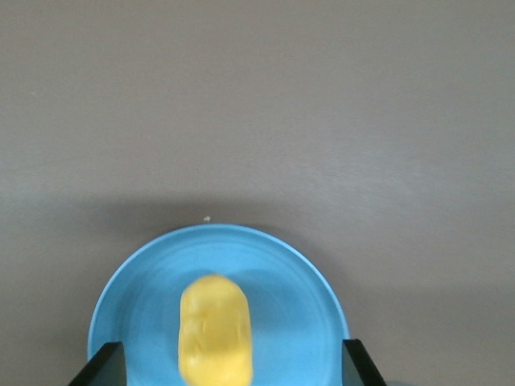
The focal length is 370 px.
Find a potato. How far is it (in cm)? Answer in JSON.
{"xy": [216, 340], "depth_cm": 24.5}
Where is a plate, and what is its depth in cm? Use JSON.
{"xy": [133, 300], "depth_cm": 28.6}
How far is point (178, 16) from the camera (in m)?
0.287
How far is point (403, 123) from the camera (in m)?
0.284
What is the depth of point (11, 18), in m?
0.291
